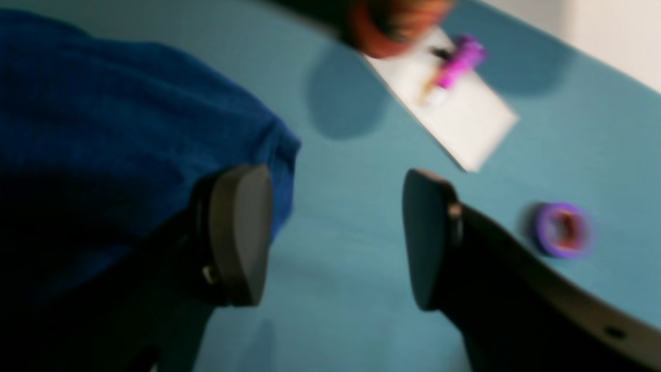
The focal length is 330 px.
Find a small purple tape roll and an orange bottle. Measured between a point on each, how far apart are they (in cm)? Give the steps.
Small purple tape roll: at (562, 234), depth ≈ 29.8 cm
Orange bottle: at (393, 19), depth ≈ 23.3 cm
Difference in the image plane ≈ 23.1 cm
Depth difference = 29.8 - 23.3 = 6.5 cm
Distance = √(difference in the image plane² + depth difference²) = √(23.1² + 6.5²) = 24.0 cm
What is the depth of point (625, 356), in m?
0.045
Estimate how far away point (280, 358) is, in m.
0.234
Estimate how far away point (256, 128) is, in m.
0.246
